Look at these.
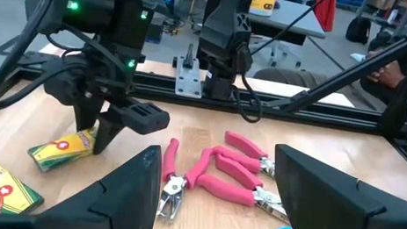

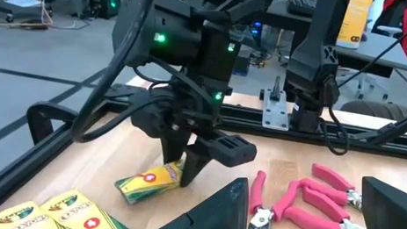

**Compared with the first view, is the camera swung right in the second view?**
no

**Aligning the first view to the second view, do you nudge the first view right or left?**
right

